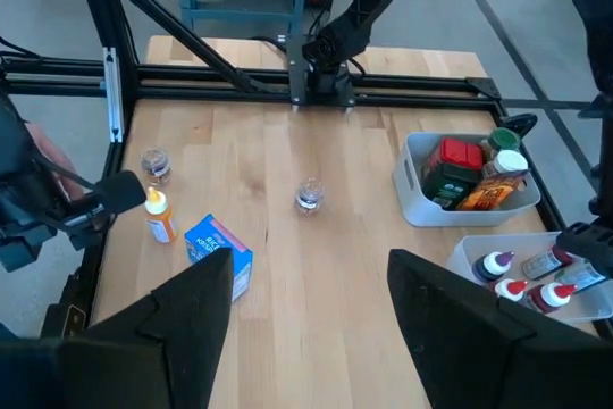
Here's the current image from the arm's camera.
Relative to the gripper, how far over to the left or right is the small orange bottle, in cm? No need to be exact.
17 to the left
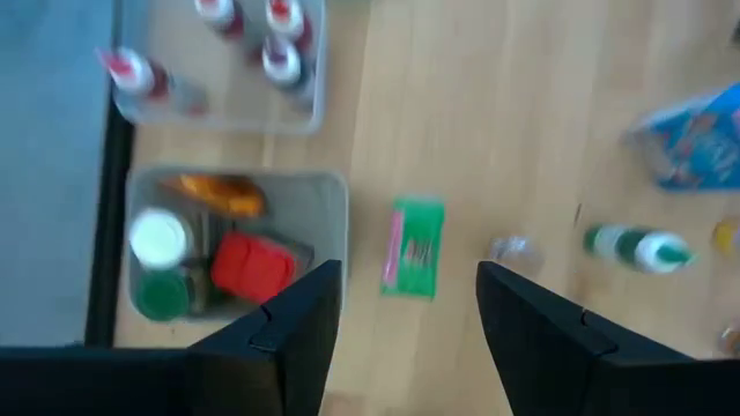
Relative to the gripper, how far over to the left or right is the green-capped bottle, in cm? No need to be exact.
20 to the right
